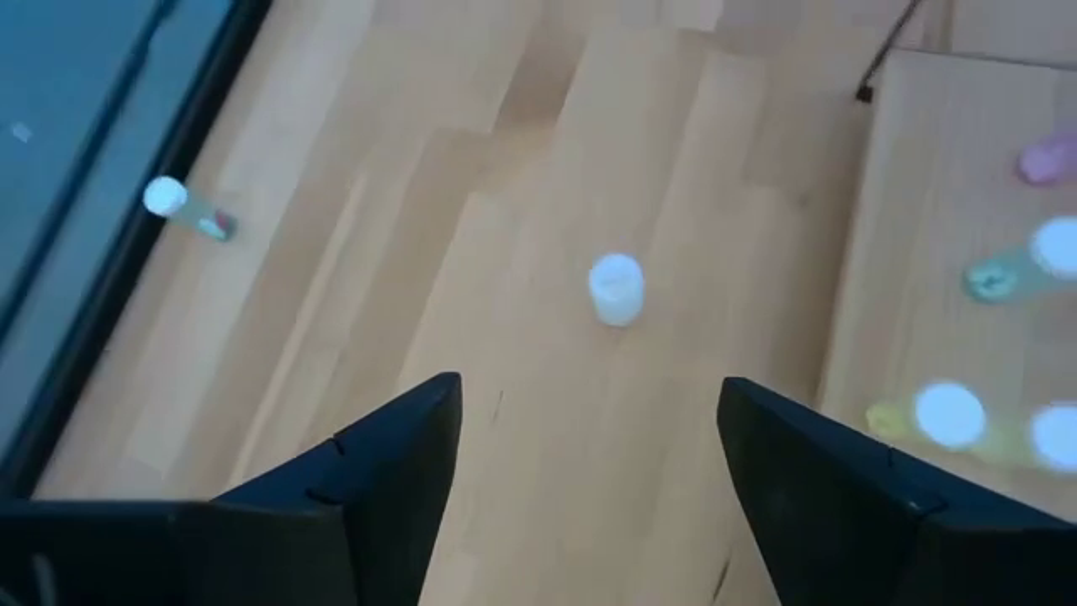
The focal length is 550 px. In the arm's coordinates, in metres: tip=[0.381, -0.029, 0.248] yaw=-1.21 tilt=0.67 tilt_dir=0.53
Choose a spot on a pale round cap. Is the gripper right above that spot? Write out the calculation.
Pale round cap: pixel (951, 418)
Where the gripper would land: (614, 456)
Offset right in the image ≈ 0.147 m
Offset up in the image ≈ 0.010 m
Image right, in the arm's axes = (cos(yaw), sin(yaw)) = (cos(-1.21), sin(-1.21)) = (0.353, -0.936)
Image up, in the arm's axes = (-sin(yaw), cos(yaw)) = (0.936, 0.353)
Move = offset right · image right + offset up · image up = 0.147 · (0.353, -0.936) + 0.010 · (0.936, 0.353) = (0.061, -0.134) m
Goal = tip + move = (0.381, -0.029) + (0.061, -0.134) = (0.442, -0.163) m
Distance to move = √(0.061² + (-0.134)²) = 0.147 m
Lined up (within 0.02 m)? 0.147 ≥ 0.02, so no
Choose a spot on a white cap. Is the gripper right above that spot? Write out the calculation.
White cap: pixel (165, 192)
Where the gripper would land: (614, 456)
Offset right in the image ≈ -0.302 m
Offset up in the image ≈ 0.176 m
Image right, in the arm's axes = (cos(yaw), sin(yaw)) = (cos(-1.21), sin(-1.21)) = (0.353, -0.936)
Image up, in the arm's axes = (-sin(yaw), cos(yaw)) = (0.936, 0.353)
Move = offset right · image right + offset up · image up = -0.302 · (0.353, -0.936) + 0.176 · (0.936, 0.353) = (0.058, 0.345) m
Goal = tip + move = (0.381, -0.029) + (0.058, 0.345) = (0.439, 0.316) m
Distance to move = √(0.058² + 0.345²) = 0.350 m
Lined up (within 0.02 m)? 0.350 ≥ 0.02, so no
